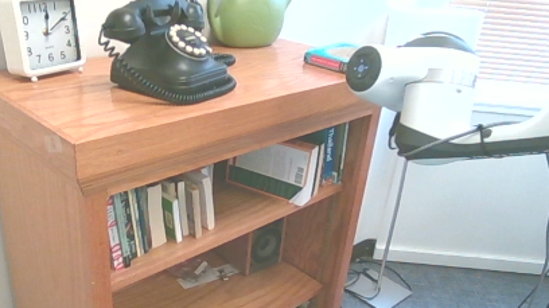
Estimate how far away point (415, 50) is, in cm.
76.7
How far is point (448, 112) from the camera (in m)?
0.75
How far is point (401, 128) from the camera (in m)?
0.79
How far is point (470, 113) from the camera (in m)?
0.76
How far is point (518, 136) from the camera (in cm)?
67.5
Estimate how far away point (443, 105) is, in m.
0.75
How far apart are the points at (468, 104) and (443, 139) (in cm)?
6.3
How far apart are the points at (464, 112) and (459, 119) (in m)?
0.01
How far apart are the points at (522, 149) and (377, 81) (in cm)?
20.9
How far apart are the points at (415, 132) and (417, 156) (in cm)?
3.5
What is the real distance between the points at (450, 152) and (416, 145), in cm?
4.5
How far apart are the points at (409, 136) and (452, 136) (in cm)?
5.7
